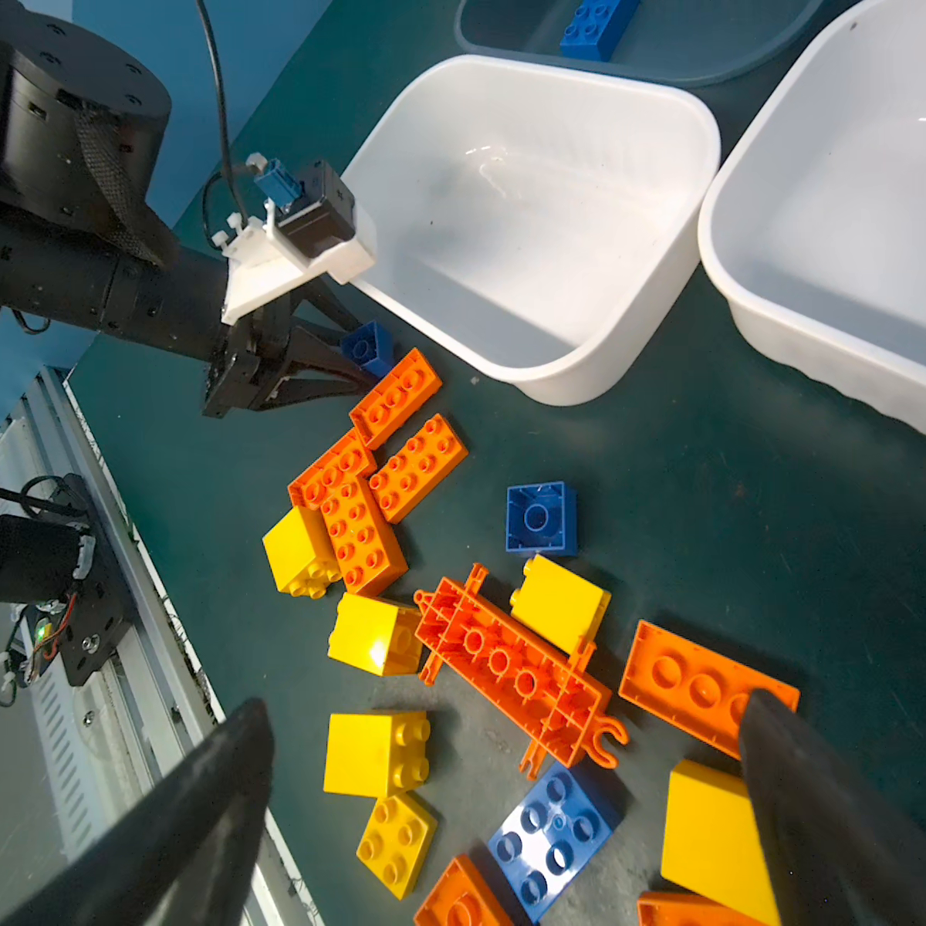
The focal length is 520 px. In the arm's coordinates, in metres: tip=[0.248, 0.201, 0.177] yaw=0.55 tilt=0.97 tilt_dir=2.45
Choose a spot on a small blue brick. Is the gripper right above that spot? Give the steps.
Small blue brick: at (370, 344)
Where the gripper would land: (642, 697)
Gap right in the image ≈ -0.172 m
Gap up in the image ≈ 0.217 m
Image right, in the arm's axes = (cos(yaw), sin(yaw)) = (cos(0.55), sin(0.55)) = (0.853, 0.523)
Image up, in the arm's axes = (-sin(yaw), cos(yaw)) = (-0.523, 0.853)
Move = gap right × image right + gap up × image up = -0.172 × (0.853, 0.523) + 0.217 × (-0.523, 0.853) = (-0.260, 0.095) m
Goal = tip + move = (0.248, 0.201) + (-0.260, 0.095) = (-0.012, 0.296) m
Length of the move = √((-0.260)² + 0.095²) = 0.277 m
Lined up (within 0.02 m)? 0.277 ≥ 0.02, so no
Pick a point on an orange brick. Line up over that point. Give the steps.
Orange brick: at (395, 392)
Where the gripper would land: (642, 697)
Gap right in the image ≈ -0.145 m
Gap up in the image ≈ 0.173 m
Image right, in the arm's axes = (cos(yaw), sin(yaw)) = (cos(0.55), sin(0.55)) = (0.853, 0.523)
Image up, in the arm's axes = (-sin(yaw), cos(yaw)) = (-0.523, 0.853)
Move = gap right × image right + gap up × image up = -0.145 × (0.853, 0.523) + 0.173 × (-0.523, 0.853) = (-0.214, 0.072) m
Goal = tip + move = (0.248, 0.201) + (-0.214, 0.072) = (0.034, 0.273) m
Length of the move = √((-0.214)² + 0.072²) = 0.226 m
Lined up already (within 0.02 m)? 0.226 ≥ 0.02, so no
